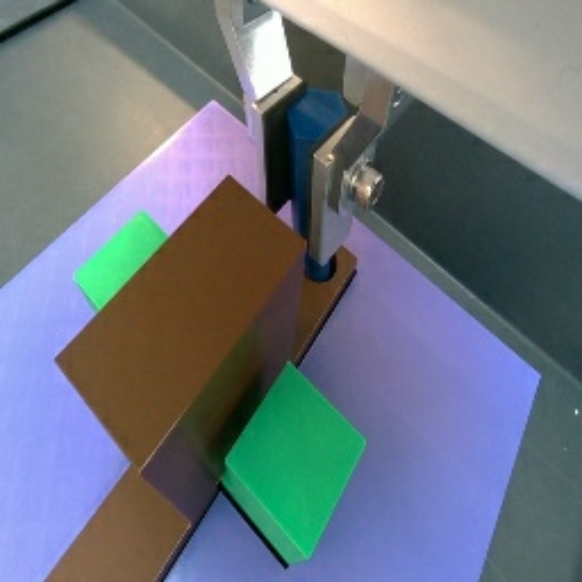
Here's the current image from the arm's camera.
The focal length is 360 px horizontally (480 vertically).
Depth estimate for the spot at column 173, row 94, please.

Its depth is about 0.316 m.

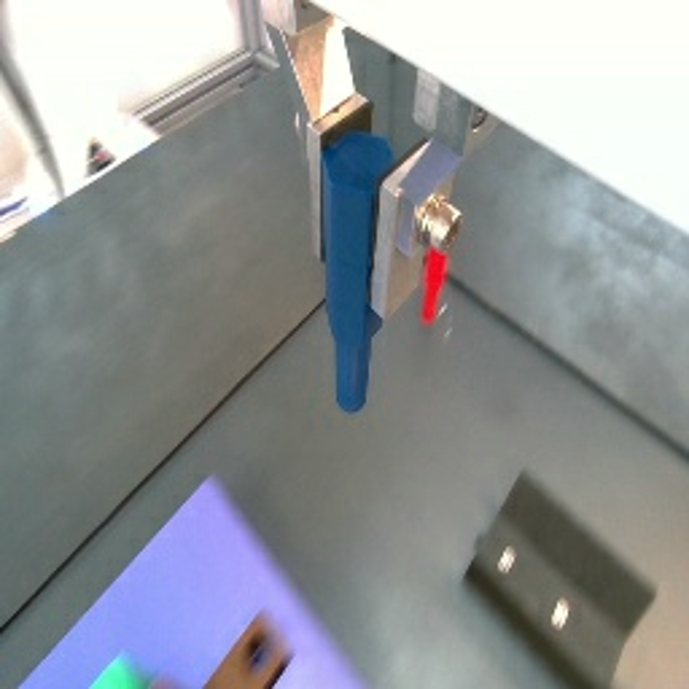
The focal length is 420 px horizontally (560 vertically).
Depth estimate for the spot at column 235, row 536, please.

Its depth is about 0.343 m.

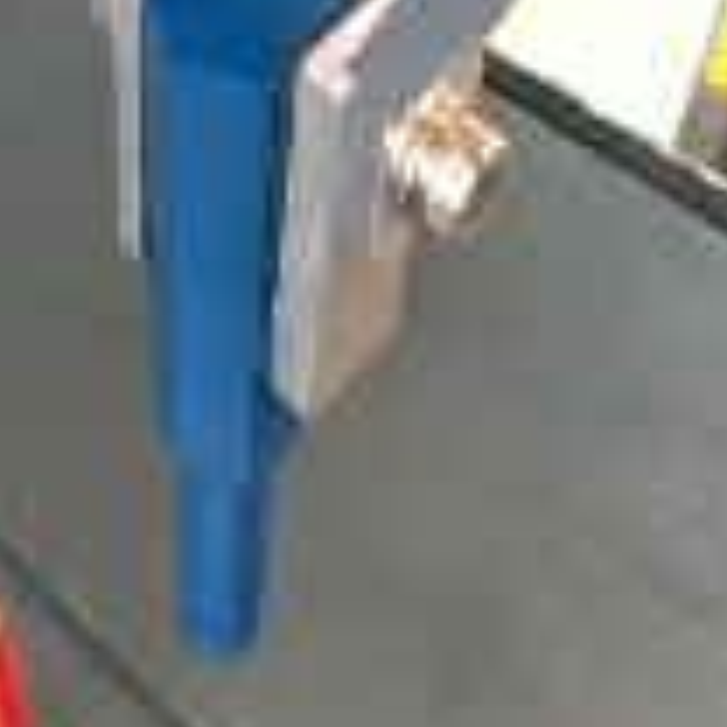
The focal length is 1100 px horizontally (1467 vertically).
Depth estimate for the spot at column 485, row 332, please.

Its depth is about 0.367 m.

